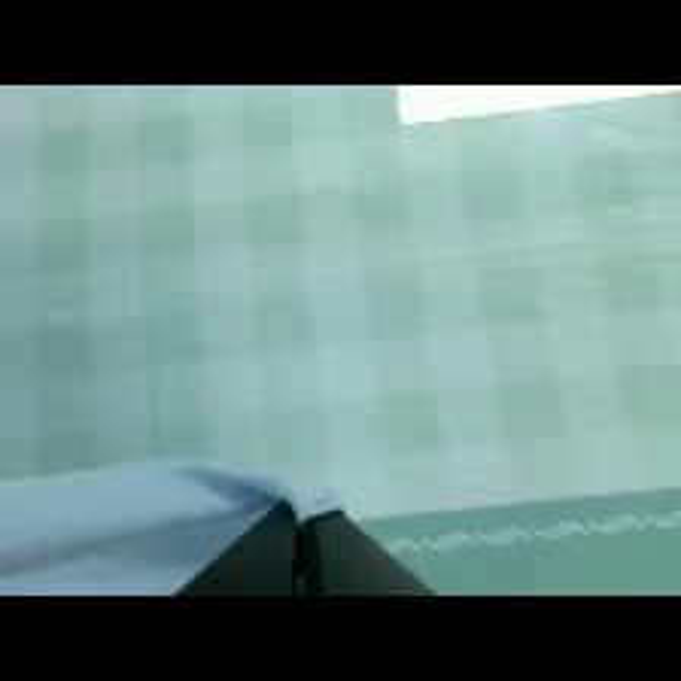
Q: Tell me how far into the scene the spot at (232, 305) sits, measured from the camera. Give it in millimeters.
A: Around 531 millimeters.
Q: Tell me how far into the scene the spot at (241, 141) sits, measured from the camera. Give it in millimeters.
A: Around 563 millimeters.
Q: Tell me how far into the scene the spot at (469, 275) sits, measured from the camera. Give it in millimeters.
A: Around 523 millimeters.
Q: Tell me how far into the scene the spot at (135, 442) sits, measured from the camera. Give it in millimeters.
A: Around 510 millimeters.
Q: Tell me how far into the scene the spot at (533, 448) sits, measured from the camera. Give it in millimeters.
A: Around 481 millimeters.
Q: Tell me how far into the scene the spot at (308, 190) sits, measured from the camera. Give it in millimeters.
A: Around 548 millimeters.
